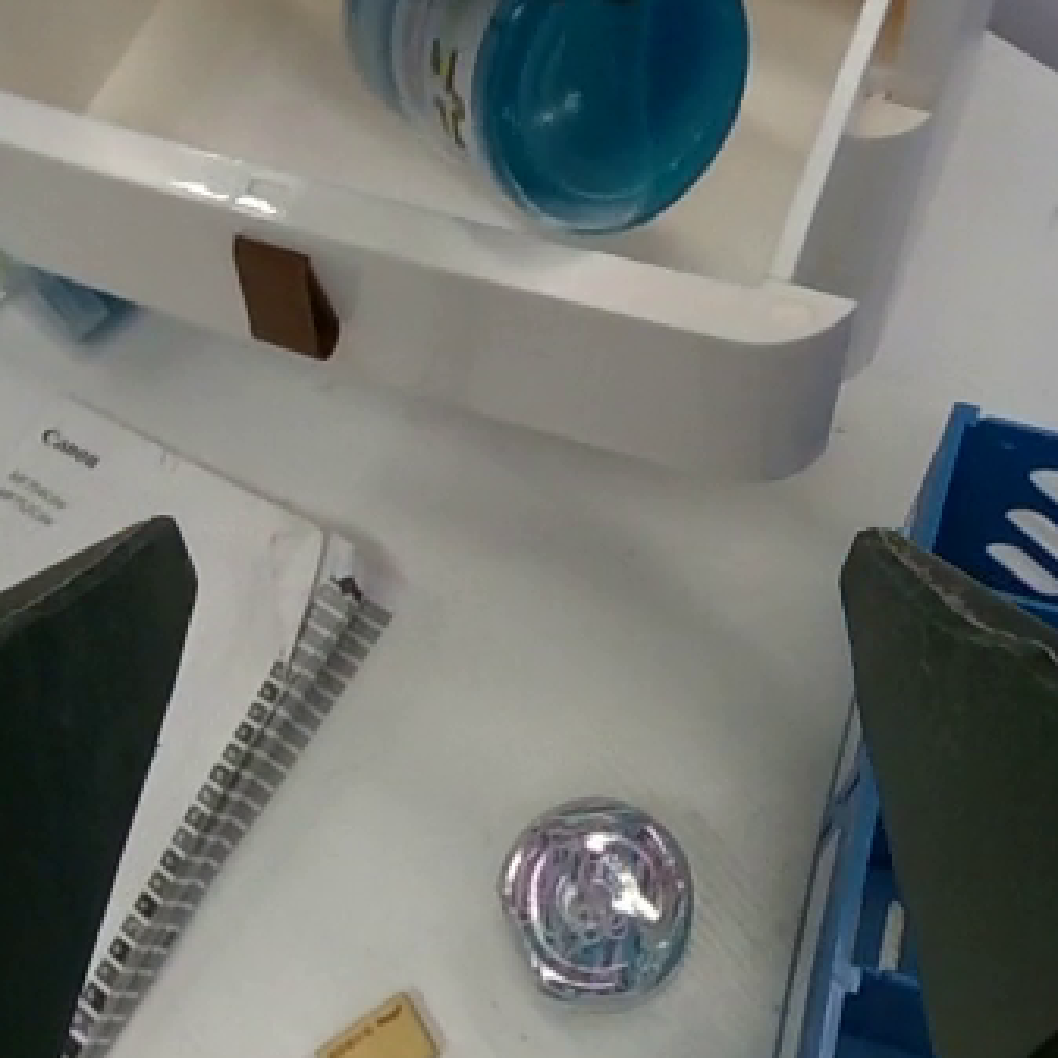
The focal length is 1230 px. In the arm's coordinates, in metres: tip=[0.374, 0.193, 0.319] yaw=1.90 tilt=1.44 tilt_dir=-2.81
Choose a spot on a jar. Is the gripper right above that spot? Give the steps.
Jar: pixel (547, 73)
Where the gripper would land: (594, 921)
Error right in the picture: about 0.000 m
Error up in the picture: about 0.118 m
Picture right, in the arm's axes = (cos(yaw), sin(yaw)) = (cos(1.90), sin(1.90)) = (-0.323, 0.946)
Picture up, in the arm's axes = (-sin(yaw), cos(yaw)) = (-0.946, -0.323)
Move = error right * picture right + error up * picture up = 0.000 * (-0.323, 0.946) + 0.118 * (-0.946, -0.323) = (-0.112, -0.038) m
New position = tip + move = (0.374, 0.193) + (-0.112, -0.038) = (0.262, 0.155) m
Distance to move = sqrt((-0.112)^2 + (-0.038)^2) = 0.118 m
Lined up (within 0.02 m)? 0.118 >= 0.02, so no
